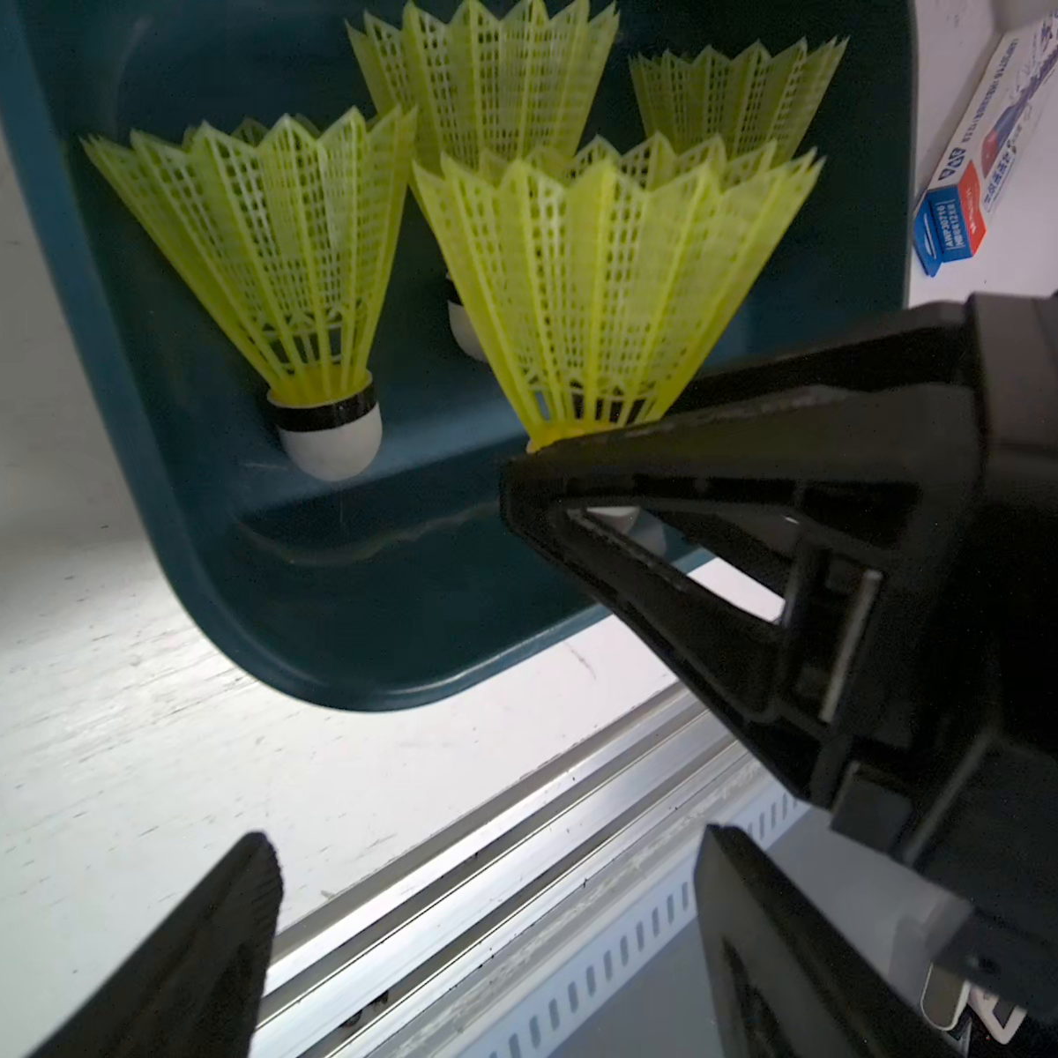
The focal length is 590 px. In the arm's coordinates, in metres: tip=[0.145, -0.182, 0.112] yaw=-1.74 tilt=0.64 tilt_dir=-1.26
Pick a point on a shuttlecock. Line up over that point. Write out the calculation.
Shuttlecock: pixel (604, 255)
Where the gripper would land: (311, 645)
Offset right in the picture ≈ 0.033 m
Offset up in the picture ≈ 0.092 m
Picture right, in the arm's axes = (cos(yaw), sin(yaw)) = (cos(-1.74), sin(-1.74)) = (-0.168, -0.986)
Picture up, in the arm's axes = (-sin(yaw), cos(yaw)) = (0.986, -0.168)
Move = offset right × picture right + offset up × picture up = 0.033 × (-0.168, -0.986) + 0.092 × (0.986, -0.168) = (0.085, -0.048) m
Target = tip + move = (0.145, -0.182) + (0.085, -0.048) = (0.230, -0.230) m
Distance to move = √(0.085² + (-0.048)²) = 0.098 m
Already lined up (within 0.02 m)? 0.098 ≥ 0.02, so no
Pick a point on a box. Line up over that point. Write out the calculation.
Box: pixel (957, 207)
Where the gripper would land: (311, 645)
Offset right in the picture ≈ 0.352 m
Offset up in the picture ≈ 0.165 m
Picture right, in the arm's axes = (cos(yaw), sin(yaw)) = (cos(-1.74), sin(-1.74)) = (-0.168, -0.986)
Picture up, in the arm's axes = (-sin(yaw), cos(yaw)) = (0.986, -0.168)
Move = offset right × picture right + offset up × picture up = 0.352 × (-0.168, -0.986) + 0.165 × (0.986, -0.168) = (0.104, -0.375) m
Target = tip + move = (0.145, -0.182) + (0.104, -0.375) = (0.249, -0.557) m
Distance to move = √(0.104² + (-0.375)²) = 0.389 m
Already lined up (within 0.02 m)? 0.389 ≥ 0.02, so no
